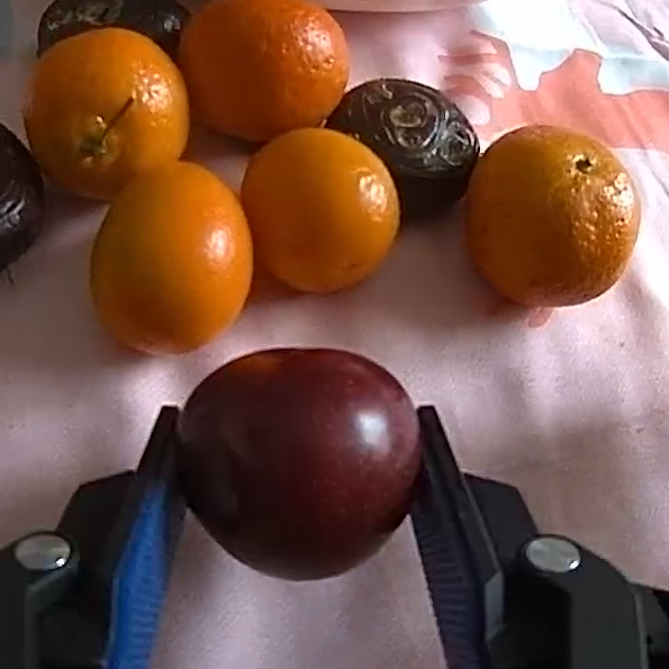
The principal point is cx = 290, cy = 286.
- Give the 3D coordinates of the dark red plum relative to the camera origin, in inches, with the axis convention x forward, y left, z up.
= (3.7, 0.0, -1.2)
